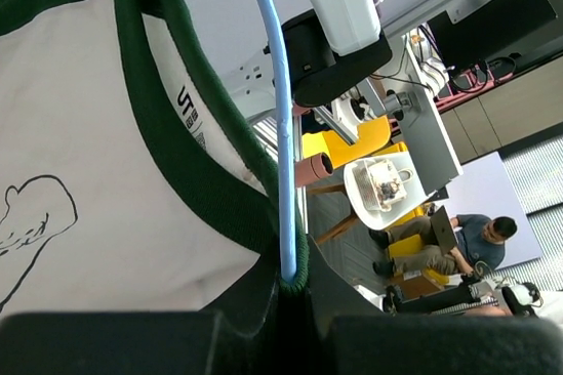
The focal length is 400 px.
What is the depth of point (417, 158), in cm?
100.8
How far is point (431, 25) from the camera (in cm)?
87.1
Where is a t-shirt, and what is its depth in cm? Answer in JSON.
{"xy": [474, 246], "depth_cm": 322.2}
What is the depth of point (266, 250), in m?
0.118
